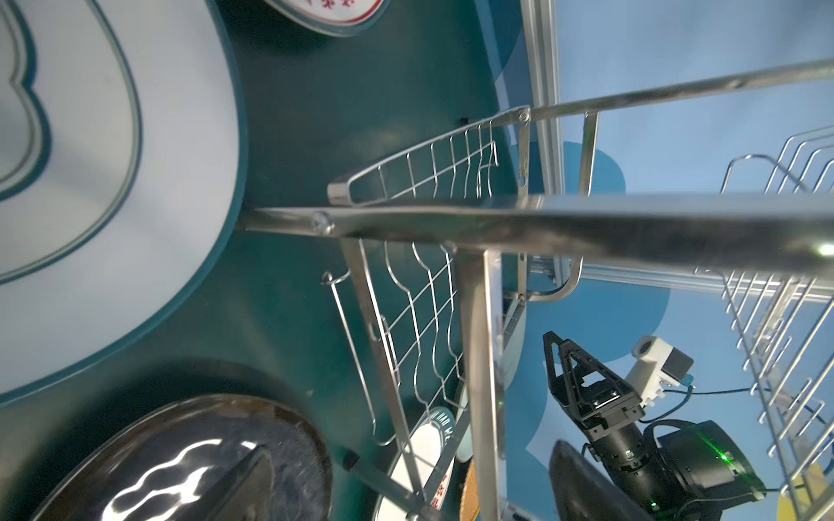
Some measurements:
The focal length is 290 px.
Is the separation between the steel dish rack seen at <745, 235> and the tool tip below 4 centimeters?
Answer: No
